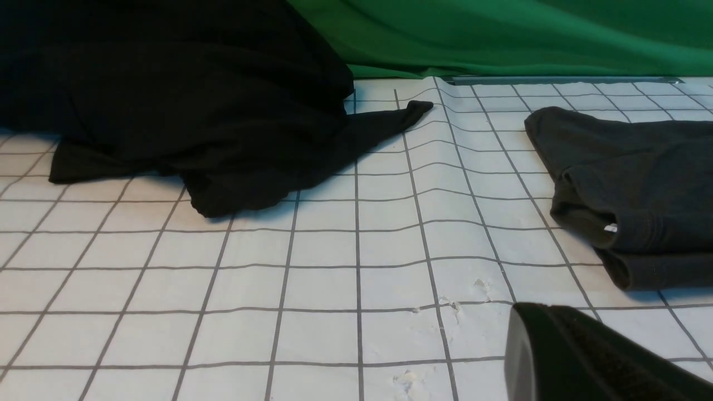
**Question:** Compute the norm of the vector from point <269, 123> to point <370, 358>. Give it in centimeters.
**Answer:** 17.8 cm

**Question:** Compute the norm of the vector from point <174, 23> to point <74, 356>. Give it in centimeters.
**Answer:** 25.8 cm

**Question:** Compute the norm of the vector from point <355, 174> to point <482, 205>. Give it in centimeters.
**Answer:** 10.8 cm

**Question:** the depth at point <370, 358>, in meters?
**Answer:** 0.271 m or so.

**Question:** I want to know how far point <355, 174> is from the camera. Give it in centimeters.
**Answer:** It's 42.3 cm away.

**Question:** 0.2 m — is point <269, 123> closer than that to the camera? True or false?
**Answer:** false

